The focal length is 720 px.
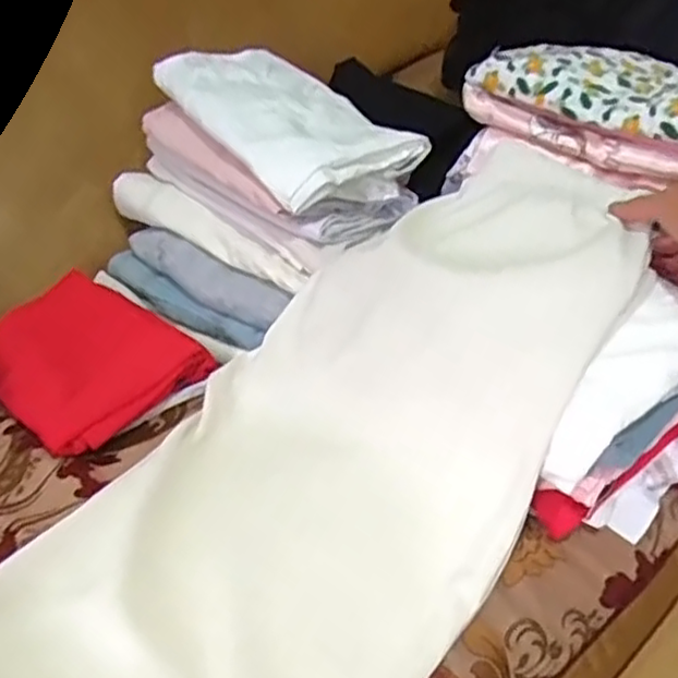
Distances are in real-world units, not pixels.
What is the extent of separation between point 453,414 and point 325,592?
0.161 m

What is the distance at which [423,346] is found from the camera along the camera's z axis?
539 mm

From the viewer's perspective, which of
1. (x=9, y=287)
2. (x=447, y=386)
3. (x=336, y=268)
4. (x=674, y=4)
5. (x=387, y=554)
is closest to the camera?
(x=387, y=554)

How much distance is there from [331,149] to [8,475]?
0.382 m

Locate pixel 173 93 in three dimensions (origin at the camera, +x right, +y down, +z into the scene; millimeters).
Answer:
(-171, -255, 751)

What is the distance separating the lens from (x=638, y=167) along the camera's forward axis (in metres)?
0.620

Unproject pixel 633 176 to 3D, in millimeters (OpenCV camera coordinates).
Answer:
(254, -140, 623)

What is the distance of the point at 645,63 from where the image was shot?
2.247 ft

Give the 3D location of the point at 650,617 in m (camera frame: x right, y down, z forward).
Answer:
(0.215, 0.192, 0.499)

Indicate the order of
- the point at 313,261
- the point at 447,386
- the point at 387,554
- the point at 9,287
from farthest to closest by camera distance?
the point at 9,287
the point at 313,261
the point at 447,386
the point at 387,554

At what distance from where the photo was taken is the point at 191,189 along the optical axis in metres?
0.750

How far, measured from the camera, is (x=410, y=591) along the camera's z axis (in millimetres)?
442

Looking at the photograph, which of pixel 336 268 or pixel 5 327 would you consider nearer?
pixel 336 268

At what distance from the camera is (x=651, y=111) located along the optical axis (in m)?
0.607

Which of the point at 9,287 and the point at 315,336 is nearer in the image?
the point at 315,336

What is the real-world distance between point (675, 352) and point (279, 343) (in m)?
0.293

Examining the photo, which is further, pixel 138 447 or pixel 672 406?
pixel 138 447

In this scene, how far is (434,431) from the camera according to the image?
1.719 feet

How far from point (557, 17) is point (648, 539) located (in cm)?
76.5

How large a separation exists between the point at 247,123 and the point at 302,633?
0.466m

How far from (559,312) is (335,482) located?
20.0cm

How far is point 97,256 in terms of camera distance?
794 mm

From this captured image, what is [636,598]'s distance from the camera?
499 mm
